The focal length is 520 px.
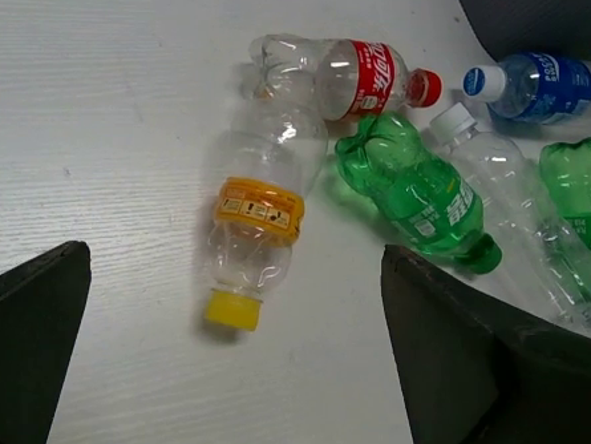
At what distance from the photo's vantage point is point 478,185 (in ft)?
1.410

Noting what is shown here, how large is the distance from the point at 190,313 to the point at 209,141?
0.121 meters

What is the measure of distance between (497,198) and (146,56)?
29.4 centimetres

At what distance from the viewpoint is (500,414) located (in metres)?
0.081

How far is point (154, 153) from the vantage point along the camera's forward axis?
0.346 metres

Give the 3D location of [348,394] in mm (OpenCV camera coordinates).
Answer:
(36, 118, 369)

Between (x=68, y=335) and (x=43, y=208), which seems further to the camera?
(x=43, y=208)

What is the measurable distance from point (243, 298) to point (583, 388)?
0.867ft

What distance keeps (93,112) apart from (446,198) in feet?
0.818

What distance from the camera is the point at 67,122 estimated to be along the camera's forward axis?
324 mm

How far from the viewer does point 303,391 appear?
355mm

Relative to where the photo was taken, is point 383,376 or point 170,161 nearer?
point 170,161

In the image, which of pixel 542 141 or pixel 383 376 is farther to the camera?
pixel 542 141

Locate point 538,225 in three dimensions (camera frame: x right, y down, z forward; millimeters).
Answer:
(191, 2, 427)

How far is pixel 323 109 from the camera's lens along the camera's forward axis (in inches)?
15.32

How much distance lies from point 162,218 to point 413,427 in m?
0.249

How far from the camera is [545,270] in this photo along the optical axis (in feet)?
1.440

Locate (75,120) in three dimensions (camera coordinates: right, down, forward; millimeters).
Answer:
(-144, -66, 327)

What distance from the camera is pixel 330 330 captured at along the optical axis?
37.5cm

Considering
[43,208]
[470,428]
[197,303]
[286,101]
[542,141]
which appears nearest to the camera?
[470,428]

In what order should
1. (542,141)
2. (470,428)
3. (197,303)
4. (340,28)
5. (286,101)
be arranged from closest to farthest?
(470,428) → (197,303) → (286,101) → (340,28) → (542,141)

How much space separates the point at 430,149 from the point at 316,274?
16.5cm

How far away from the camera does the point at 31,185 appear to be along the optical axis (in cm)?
30.5
